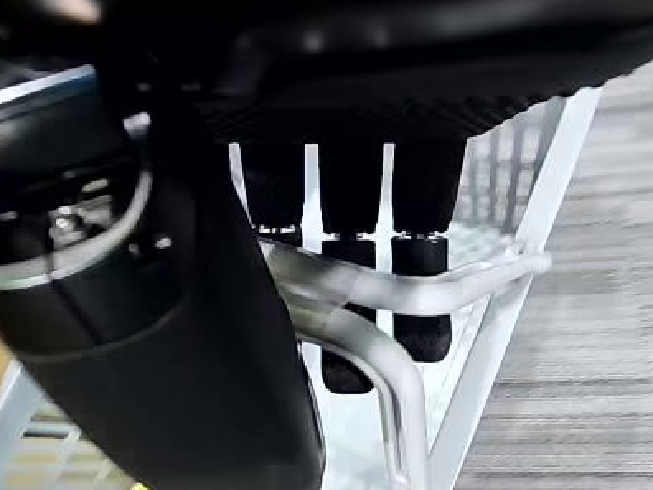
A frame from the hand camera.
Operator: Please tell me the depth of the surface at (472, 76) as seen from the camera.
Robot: I'd estimate 2.3 inches.
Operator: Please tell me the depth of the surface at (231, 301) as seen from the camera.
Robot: I'd estimate 2.5 inches.
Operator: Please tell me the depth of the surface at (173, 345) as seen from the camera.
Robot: I'd estimate 2.3 inches.
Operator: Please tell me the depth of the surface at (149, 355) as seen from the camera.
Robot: I'd estimate 2.3 inches.
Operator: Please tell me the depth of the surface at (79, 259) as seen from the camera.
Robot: I'd estimate 2.0 inches.
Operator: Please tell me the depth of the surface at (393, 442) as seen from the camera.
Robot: I'd estimate 4.3 inches.
